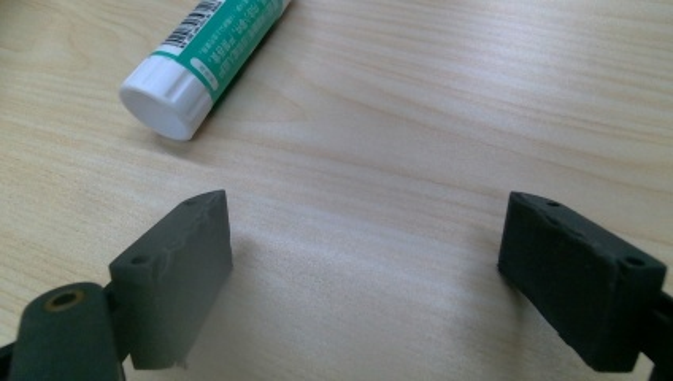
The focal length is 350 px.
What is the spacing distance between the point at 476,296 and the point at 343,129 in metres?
0.07

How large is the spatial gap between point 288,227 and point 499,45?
123 millimetres

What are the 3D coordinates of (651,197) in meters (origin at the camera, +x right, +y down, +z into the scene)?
(0.108, 0.003, 0.117)

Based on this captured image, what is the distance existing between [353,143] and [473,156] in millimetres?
44

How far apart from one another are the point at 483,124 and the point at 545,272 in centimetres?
7.1

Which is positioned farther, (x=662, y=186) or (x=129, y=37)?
(x=129, y=37)

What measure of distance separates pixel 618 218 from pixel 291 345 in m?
0.11

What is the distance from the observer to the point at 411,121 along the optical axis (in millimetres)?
132

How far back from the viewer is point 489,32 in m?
0.16

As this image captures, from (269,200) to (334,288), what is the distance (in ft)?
0.12

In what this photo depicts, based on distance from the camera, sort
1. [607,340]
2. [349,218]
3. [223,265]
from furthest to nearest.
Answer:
1. [349,218]
2. [223,265]
3. [607,340]

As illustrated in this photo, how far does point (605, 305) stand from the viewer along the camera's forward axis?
0.06 metres

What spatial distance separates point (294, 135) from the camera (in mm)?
129

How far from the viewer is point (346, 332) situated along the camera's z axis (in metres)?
0.10

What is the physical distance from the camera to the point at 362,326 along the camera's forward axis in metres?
0.10

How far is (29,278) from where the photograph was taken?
4.07 inches

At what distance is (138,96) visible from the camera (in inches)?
4.28

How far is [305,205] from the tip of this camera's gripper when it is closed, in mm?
19

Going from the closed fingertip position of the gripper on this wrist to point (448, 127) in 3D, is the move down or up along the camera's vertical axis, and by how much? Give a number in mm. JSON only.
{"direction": "up", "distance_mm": 30}

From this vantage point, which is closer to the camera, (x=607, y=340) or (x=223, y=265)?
(x=607, y=340)

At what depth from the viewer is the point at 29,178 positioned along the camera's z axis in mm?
120

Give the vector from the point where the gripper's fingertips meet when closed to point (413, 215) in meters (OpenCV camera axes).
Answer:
(0.017, 0.002, 0.002)

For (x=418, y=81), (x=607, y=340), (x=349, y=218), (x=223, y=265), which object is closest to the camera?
(x=607, y=340)

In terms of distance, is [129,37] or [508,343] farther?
[129,37]

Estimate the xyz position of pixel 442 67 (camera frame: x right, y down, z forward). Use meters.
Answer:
(0.045, -0.052, 0.146)

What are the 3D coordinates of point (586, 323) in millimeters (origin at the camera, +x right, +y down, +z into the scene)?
(48, 26, 66)

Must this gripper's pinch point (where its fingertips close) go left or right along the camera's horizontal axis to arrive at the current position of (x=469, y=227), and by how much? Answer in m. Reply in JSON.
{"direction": "right", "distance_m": 0.034}
